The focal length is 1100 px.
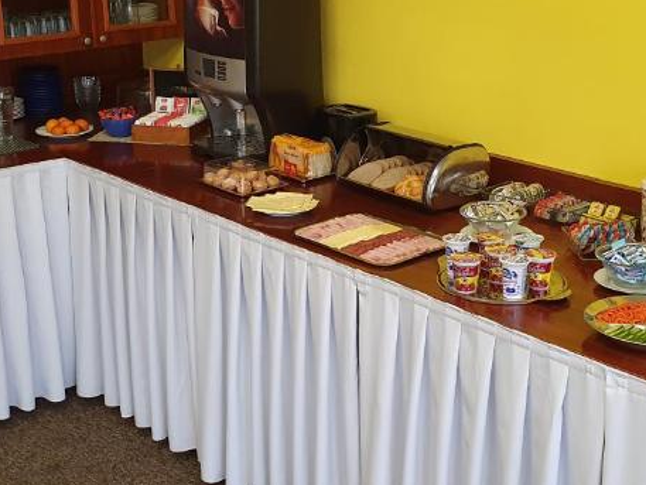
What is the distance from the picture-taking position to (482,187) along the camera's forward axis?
280cm

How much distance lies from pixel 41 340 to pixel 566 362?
1.88 m

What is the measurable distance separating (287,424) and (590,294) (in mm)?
825

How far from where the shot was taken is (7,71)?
3.76 meters

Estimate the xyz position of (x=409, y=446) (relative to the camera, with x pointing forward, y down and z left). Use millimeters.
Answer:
(2249, 418, -178)

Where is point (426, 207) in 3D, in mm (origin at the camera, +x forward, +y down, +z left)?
(2663, -86, -251)

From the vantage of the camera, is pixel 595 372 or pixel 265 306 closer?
pixel 595 372

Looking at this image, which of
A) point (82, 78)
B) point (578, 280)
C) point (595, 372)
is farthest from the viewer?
point (82, 78)

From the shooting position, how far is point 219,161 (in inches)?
118

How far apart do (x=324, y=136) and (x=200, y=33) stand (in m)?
0.46

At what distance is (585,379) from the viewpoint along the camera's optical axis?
1.87m

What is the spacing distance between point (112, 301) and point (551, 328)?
1547 millimetres

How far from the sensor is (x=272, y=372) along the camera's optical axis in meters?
2.58

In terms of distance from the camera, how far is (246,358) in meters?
2.68

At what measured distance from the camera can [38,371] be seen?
3.32 metres

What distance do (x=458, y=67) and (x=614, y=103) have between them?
19.8 inches

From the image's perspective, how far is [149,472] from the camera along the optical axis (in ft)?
9.73

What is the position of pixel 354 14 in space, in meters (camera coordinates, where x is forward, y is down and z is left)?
(3.17, -0.66, -0.09)

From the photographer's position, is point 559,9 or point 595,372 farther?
point 559,9

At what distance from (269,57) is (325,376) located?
1043mm

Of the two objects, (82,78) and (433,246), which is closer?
(433,246)

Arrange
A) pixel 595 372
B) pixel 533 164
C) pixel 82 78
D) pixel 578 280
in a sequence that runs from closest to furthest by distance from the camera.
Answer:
pixel 595 372
pixel 578 280
pixel 533 164
pixel 82 78

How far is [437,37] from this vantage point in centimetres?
293
